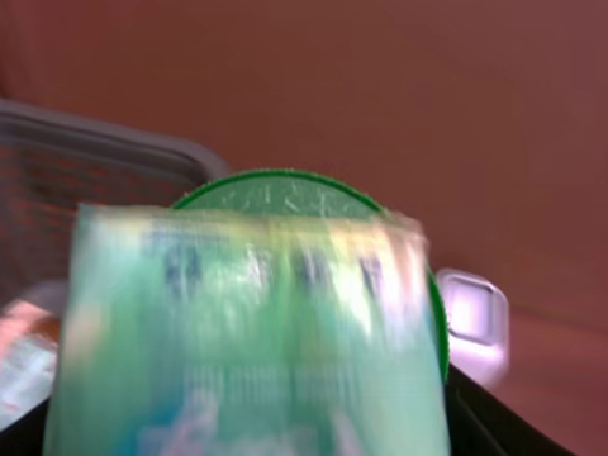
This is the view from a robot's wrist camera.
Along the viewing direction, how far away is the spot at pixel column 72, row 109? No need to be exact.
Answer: The camera is 22 inches from the spot at pixel column 72, row 109.
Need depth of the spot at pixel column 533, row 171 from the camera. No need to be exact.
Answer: Its depth is about 20 inches.
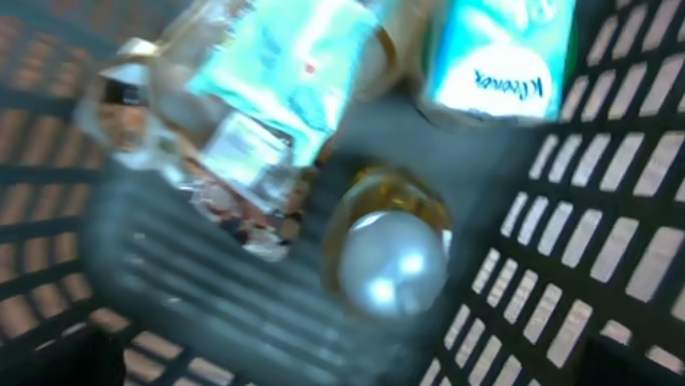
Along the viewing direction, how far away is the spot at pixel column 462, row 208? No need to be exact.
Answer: The camera is 12 inches from the spot at pixel column 462, row 208.
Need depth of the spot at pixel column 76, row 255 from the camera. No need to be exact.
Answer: Its depth is about 11 inches.
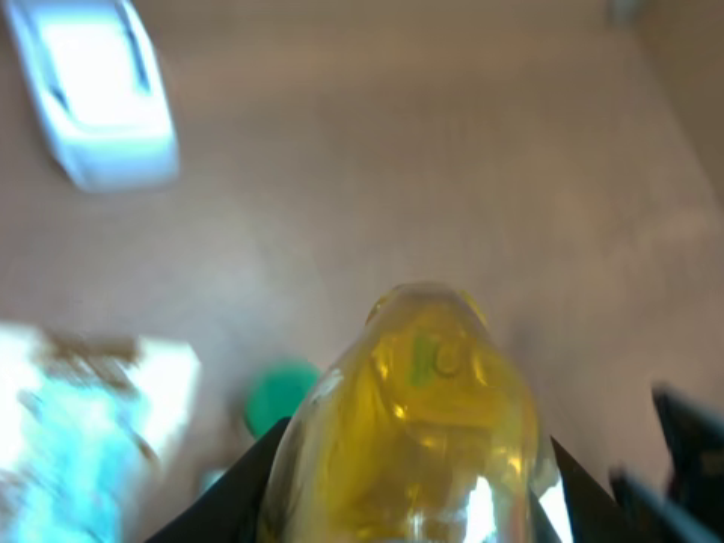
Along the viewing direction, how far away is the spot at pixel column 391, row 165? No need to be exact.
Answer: The camera is 23 inches from the spot at pixel column 391, row 165.
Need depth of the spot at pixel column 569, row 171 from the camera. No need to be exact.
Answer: Its depth is about 27 inches.
